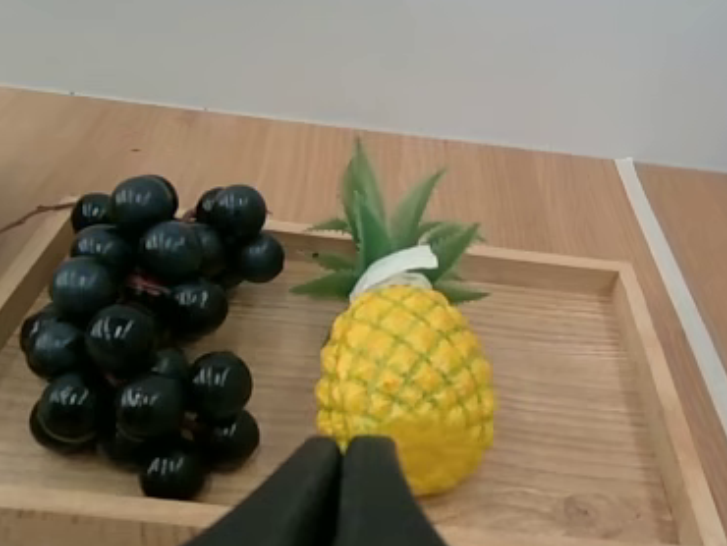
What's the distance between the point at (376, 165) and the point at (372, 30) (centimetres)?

8.1

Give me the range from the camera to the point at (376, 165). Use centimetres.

45.1

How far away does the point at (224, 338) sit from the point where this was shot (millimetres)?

311

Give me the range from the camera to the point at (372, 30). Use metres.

0.452

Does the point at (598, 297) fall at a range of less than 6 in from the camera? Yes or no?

No.

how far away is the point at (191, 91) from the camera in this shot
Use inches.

19.1

